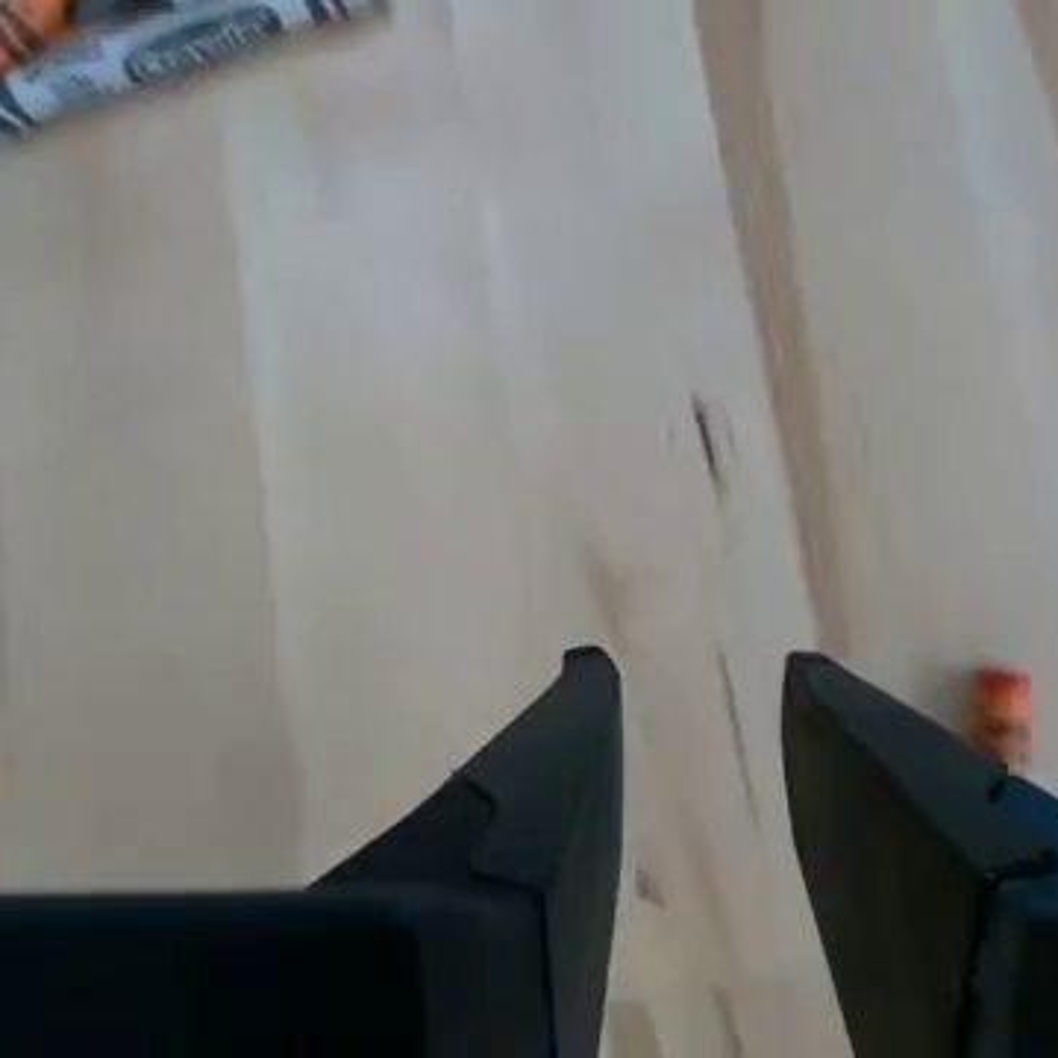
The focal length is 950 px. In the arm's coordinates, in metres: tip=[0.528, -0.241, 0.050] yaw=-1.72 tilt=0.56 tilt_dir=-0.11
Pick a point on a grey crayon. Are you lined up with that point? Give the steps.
Grey crayon: pixel (139, 60)
Where the gripper would land: (702, 699)
Gap right in the image ~ -0.099 m
Gap up in the image ~ 0.112 m
Image right, in the arm's axes = (cos(yaw), sin(yaw)) = (cos(-1.72), sin(-1.72)) = (-0.149, -0.989)
Image up, in the arm's axes = (-sin(yaw), cos(yaw)) = (0.989, -0.149)
Move = gap right * image right + gap up * image up = -0.099 * (-0.149, -0.989) + 0.112 * (0.989, -0.149) = (0.126, 0.081) m
Target = tip + move = (0.528, -0.241) + (0.126, 0.081) = (0.654, -0.160) m
Length of the move = sqrt(0.126**2 + 0.081**2) = 0.150 m
Lined up (within 0.02 m)? 0.150 >= 0.02, so no
